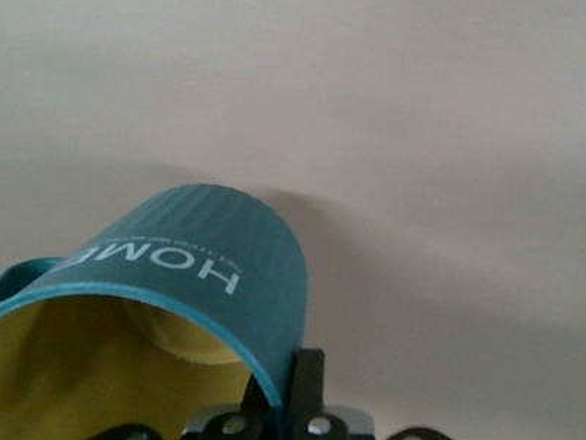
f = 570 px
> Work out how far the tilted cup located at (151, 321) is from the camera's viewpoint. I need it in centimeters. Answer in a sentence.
It's roughly 22.3 cm from the lens.
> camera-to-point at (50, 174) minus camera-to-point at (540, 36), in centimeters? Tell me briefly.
5.0 cm behind.
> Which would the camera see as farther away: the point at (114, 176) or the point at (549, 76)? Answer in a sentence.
The point at (114, 176), it's more distant.
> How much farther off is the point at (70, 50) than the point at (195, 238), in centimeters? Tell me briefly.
Around 10.1 cm deeper.
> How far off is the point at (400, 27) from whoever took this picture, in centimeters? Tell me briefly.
22.6 cm or so.
